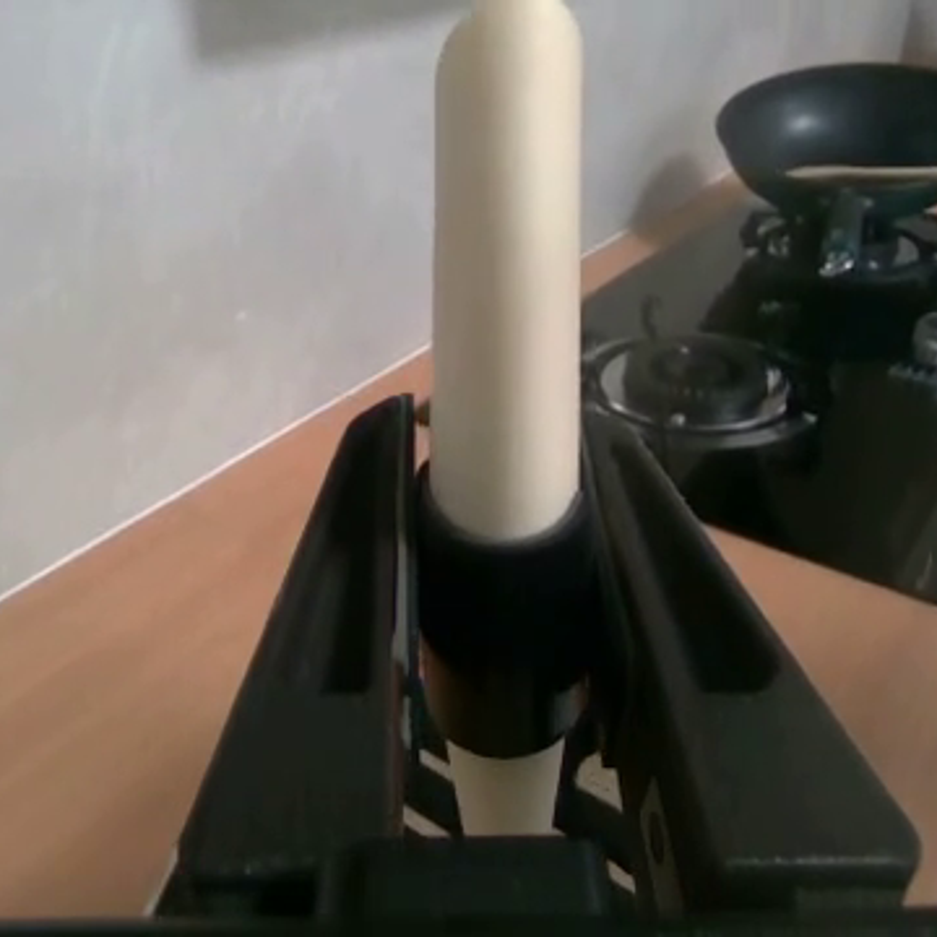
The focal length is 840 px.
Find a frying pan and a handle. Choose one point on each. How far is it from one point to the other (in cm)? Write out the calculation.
Frying pan: pixel (865, 115), depth: about 96.5 cm
Handle: pixel (849, 217), depth: about 79.1 cm
Gap in the image plane: about 20.2 cm
Depth gap = 96.5 - 79.1 = 17.4 cm
Distance = sqrt(gap in the image plane^2 + depth gap^2) = sqrt(20.2^2 + 17.4^2) = 26.7 cm
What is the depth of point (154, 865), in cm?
38.6
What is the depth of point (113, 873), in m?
0.384
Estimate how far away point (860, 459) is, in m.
0.611
